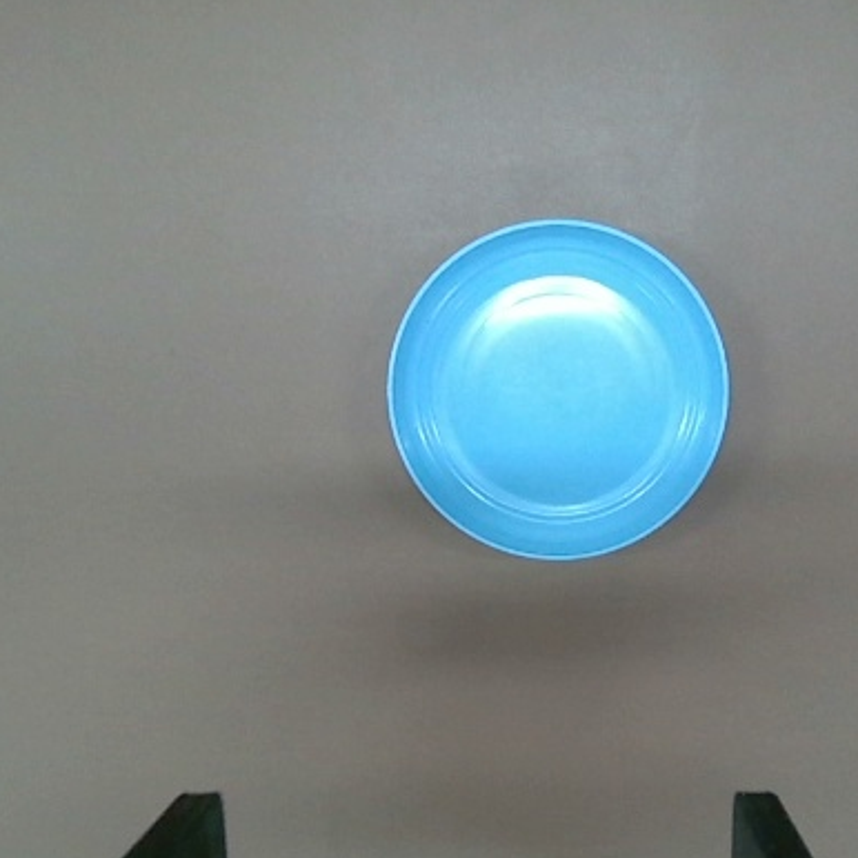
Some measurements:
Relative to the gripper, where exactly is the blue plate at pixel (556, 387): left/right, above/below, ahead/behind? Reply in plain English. 2.2 cm right, 8.9 cm up and 36.4 cm forward to reach the blue plate at pixel (556, 387).
